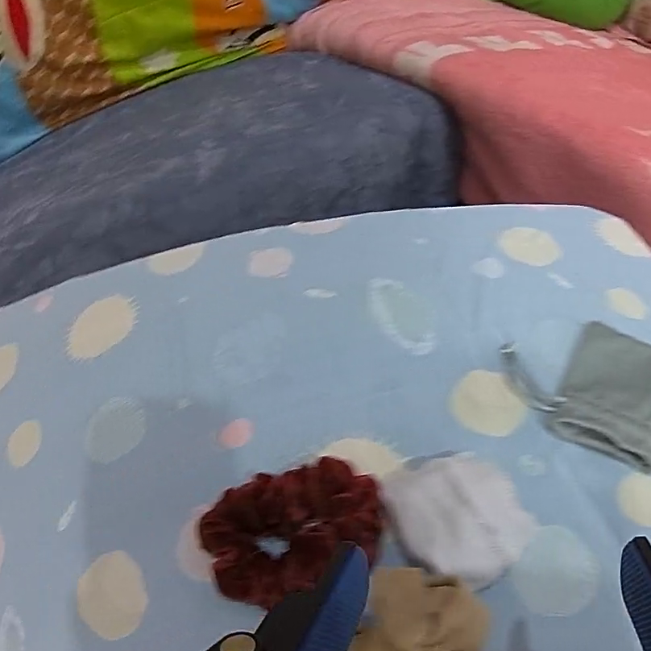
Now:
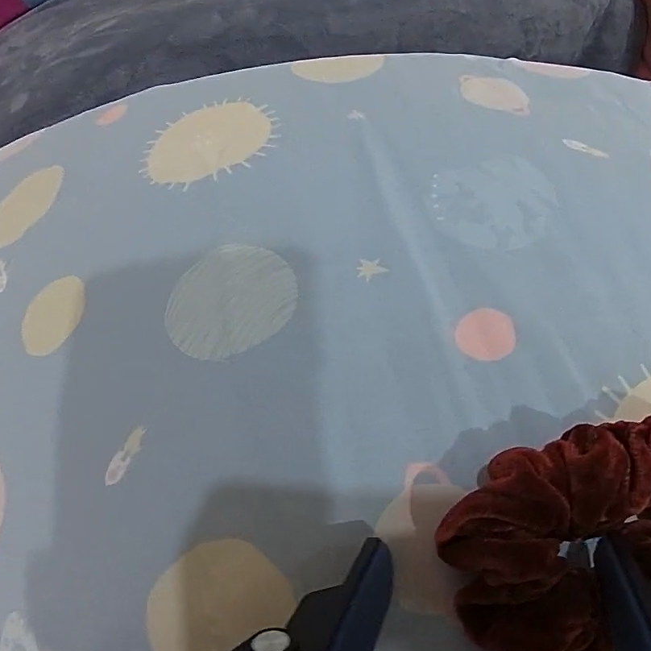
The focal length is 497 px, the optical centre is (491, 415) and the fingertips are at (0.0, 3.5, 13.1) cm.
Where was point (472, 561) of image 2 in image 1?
[215, 550]
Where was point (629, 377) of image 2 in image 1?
[319, 445]
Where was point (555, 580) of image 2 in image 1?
[252, 556]
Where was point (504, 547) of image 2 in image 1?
[219, 537]
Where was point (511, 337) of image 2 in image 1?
[249, 433]
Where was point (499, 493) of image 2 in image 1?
[216, 512]
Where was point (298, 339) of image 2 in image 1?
[145, 447]
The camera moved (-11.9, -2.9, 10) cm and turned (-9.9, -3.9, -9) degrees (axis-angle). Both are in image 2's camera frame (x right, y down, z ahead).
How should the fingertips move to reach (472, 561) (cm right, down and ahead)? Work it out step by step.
In image 1: (215, 550)
Lens distortion: too large to triangulate
Estimated depth ≈ 11.3 cm
Right of the camera = (x − centre x) × depth ÷ focal length = (472 − 491) × 11.3 ÷ 497 = -0.4 cm
Down from the camera = (y − centre y) × depth ÷ focal length = (561 − 415) × 11.3 ÷ 497 = 3.3 cm
Offset = (right, down, depth) − fingertips = (-0.4, 3.3, 11.3) − (0.0, 3.5, 13.1) = (-0.4, -0.2, -1.8) cm
Would the fingertips close on that exact spot? yes
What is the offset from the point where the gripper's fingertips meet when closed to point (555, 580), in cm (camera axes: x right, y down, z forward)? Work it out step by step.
In image 1: (252, 556)
Lens distortion: too large to triangulate
Estimated depth ≈ 11.1 cm
Right of the camera ≈ 1.5 cm
Down from the camera ≈ 3.9 cm
Offset = (right, down, depth) − fingertips = (1.5, 3.9, 11.1) − (0.0, 3.5, 13.1) = (1.5, 0.4, -2.0) cm
Would the fingertips close on that exact spot? yes
